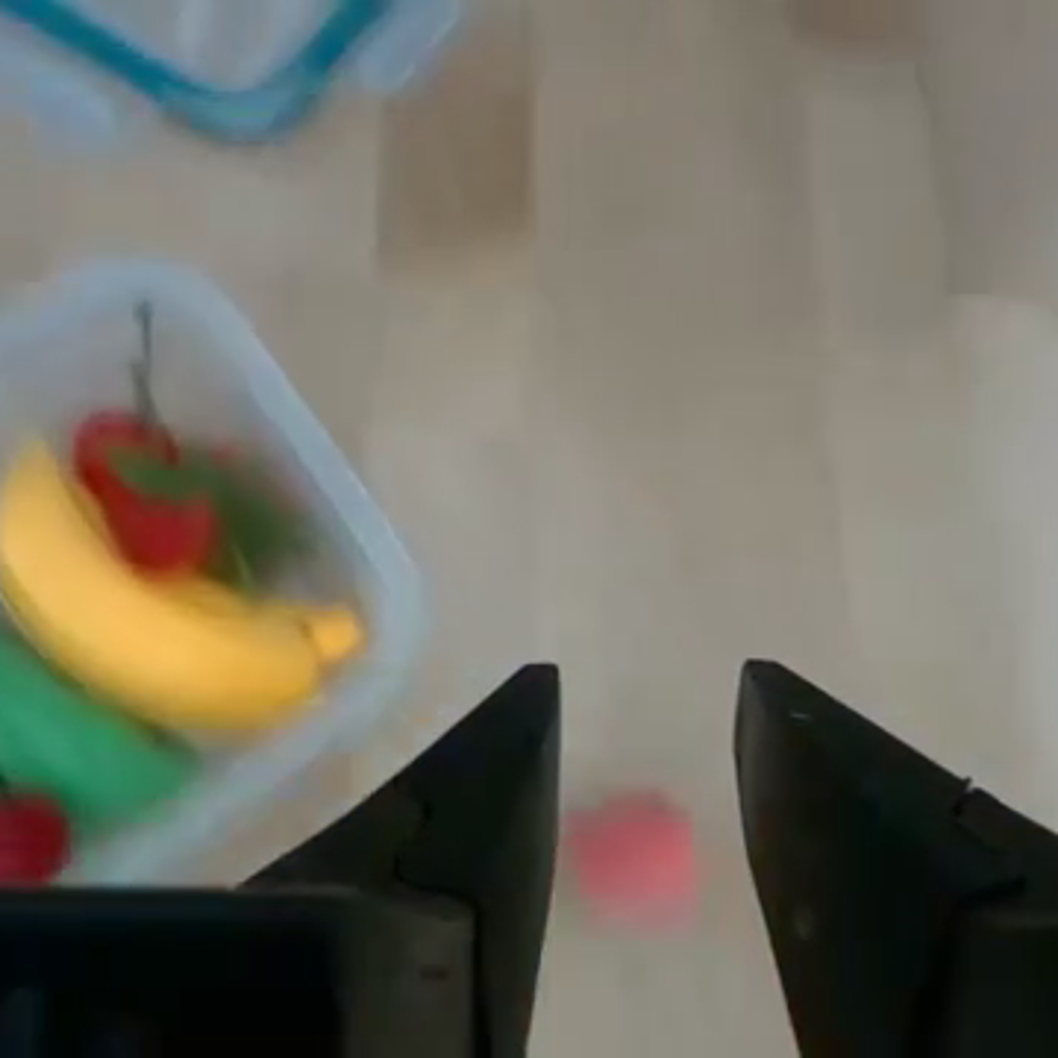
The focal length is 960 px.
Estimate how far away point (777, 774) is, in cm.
8.8
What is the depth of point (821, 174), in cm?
32.2
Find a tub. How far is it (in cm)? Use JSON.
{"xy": [365, 559], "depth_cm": 25.8}
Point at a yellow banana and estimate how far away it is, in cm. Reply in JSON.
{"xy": [160, 621], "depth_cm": 21.4}
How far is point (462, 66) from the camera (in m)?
0.313
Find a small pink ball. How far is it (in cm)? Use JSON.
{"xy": [636, 862], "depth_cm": 22.9}
